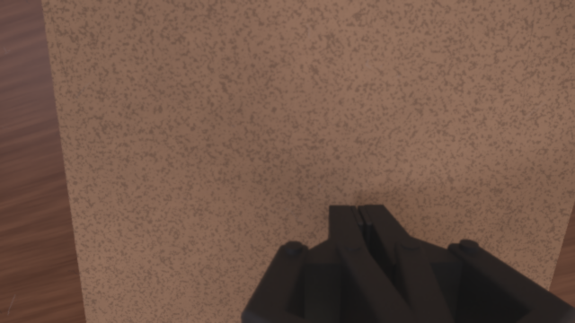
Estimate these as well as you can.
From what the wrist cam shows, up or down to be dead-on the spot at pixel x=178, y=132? up
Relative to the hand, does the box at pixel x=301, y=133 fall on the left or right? left
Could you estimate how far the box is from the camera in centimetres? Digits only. 13.5
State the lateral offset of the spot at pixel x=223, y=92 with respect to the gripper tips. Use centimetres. left: 4.7
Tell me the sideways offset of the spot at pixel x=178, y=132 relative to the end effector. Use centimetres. left: 6.4
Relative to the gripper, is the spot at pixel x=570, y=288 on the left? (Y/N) N
